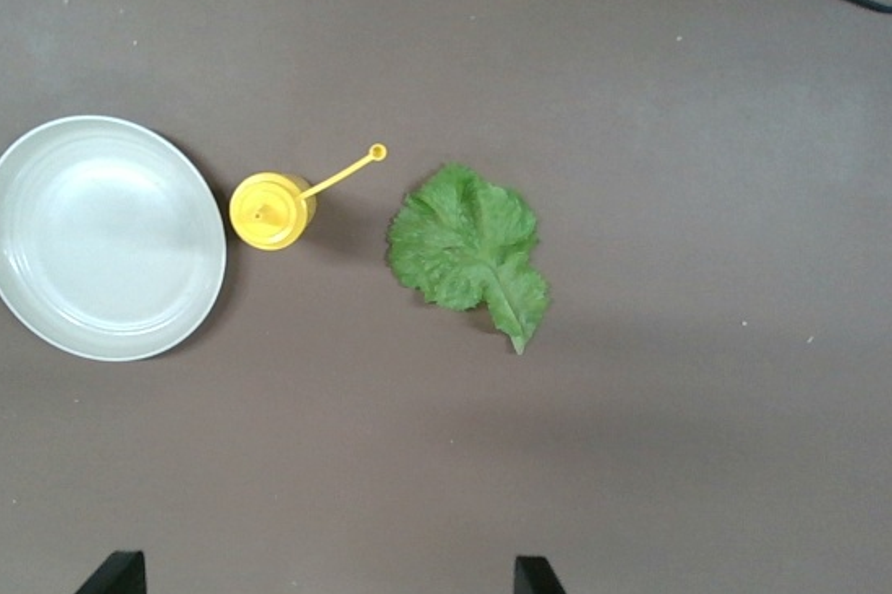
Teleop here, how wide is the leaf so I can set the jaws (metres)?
Close to 0.144 m.
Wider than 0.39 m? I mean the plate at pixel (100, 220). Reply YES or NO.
NO
